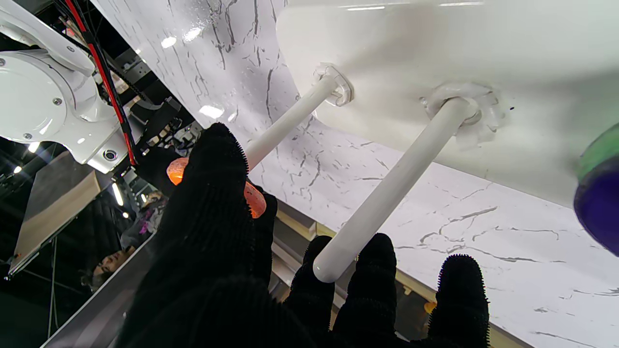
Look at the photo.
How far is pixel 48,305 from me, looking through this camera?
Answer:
3128 mm
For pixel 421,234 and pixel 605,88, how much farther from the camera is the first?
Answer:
228 mm
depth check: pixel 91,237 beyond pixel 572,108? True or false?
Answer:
True
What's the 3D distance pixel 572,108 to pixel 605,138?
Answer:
12 mm
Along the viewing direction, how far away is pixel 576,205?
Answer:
79 mm
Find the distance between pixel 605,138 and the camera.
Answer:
77 mm
